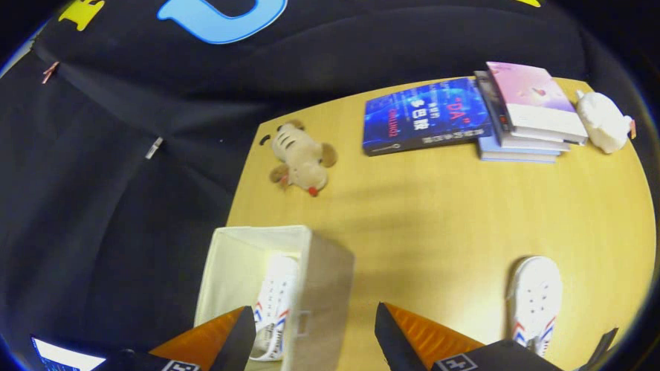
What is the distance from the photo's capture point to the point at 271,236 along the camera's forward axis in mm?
363

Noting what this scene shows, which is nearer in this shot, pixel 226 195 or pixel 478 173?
pixel 478 173

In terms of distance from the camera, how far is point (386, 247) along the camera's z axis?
1.318 feet

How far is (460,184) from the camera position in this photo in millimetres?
397

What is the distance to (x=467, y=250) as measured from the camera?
1.085 ft

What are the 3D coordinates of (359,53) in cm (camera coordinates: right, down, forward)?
(8.5, -42.2, 58.2)

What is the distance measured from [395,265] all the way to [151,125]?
3.443ft

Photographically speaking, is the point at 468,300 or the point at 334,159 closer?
the point at 468,300

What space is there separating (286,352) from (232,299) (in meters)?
0.214

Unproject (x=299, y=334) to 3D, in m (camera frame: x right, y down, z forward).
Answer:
(-0.035, 0.206, 0.243)

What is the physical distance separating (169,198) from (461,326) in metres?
1.062

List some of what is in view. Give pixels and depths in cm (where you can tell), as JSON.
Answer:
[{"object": "blue book", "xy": [424, 116], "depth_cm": 44.8}, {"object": "matching white sneaker", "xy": [535, 301]}, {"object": "tan plush dog", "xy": [299, 157], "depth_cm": 54.1}, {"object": "light wooden table", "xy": [451, 211], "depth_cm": 37.9}, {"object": "white figurine", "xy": [603, 122]}, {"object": "cream fabric storage box", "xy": [320, 285], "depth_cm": 30.2}]

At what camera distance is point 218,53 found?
0.586m

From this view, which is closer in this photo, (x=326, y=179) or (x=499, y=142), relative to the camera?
(x=499, y=142)

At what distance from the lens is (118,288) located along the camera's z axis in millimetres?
567

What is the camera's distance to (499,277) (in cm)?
28.0

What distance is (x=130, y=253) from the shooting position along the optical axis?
65.9 centimetres

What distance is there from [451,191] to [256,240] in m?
0.363
